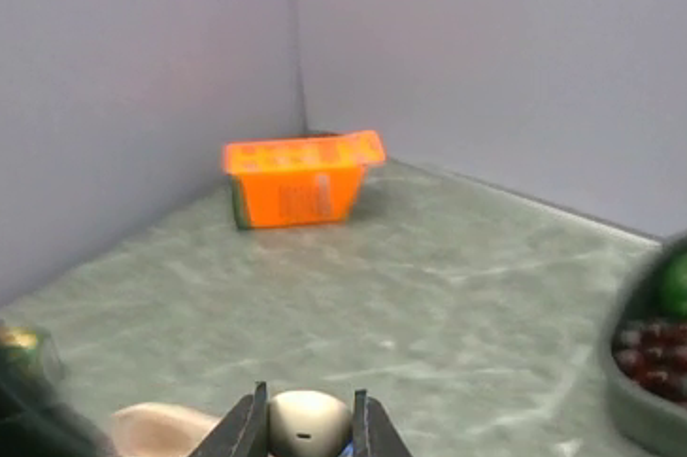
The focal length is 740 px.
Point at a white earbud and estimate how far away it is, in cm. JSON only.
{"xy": [308, 420], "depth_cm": 13.3}
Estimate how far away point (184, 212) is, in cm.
83.4
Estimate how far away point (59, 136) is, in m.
0.727
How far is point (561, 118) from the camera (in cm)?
78.8
